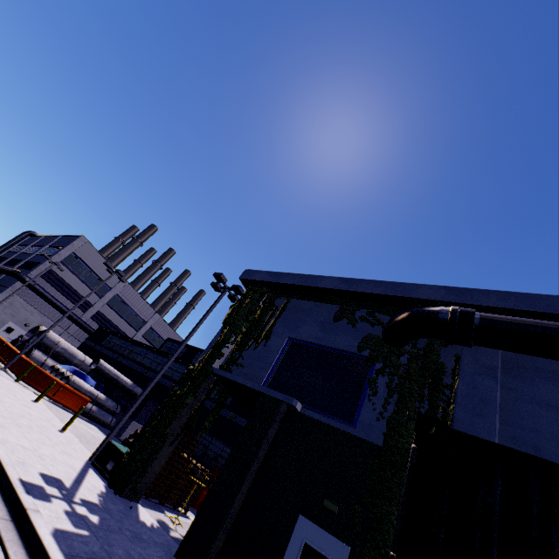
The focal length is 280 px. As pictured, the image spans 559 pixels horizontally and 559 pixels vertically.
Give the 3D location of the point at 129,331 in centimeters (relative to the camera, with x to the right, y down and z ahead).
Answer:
(-2350, 815, 4384)

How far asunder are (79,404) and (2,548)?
1994 centimetres

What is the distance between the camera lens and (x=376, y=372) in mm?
9867

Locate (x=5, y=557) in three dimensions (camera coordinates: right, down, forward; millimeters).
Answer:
(-4397, 4467, 4488)

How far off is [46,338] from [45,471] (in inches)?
905

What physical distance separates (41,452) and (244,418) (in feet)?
44.1

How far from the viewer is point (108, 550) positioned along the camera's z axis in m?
5.94

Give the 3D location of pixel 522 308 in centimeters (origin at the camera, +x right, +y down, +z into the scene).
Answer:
(745, 90, 855)

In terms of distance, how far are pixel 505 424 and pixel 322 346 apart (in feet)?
19.7

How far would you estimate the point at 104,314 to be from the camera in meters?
40.7

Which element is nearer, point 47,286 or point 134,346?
point 134,346

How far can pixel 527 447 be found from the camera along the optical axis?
7.11 metres

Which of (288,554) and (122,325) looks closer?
(288,554)

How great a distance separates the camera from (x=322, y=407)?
986 centimetres

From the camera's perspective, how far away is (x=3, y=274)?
123 ft

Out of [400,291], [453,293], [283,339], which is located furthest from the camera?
[283,339]

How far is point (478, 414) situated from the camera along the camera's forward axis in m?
7.57

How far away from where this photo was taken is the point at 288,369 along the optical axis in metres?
11.5

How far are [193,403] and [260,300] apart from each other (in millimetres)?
5552

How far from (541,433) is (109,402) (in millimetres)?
28332

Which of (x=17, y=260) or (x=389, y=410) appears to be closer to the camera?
(x=389, y=410)

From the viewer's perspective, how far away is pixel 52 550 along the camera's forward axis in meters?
4.79

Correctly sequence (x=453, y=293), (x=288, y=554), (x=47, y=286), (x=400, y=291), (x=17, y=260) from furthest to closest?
(x=17, y=260), (x=47, y=286), (x=400, y=291), (x=453, y=293), (x=288, y=554)
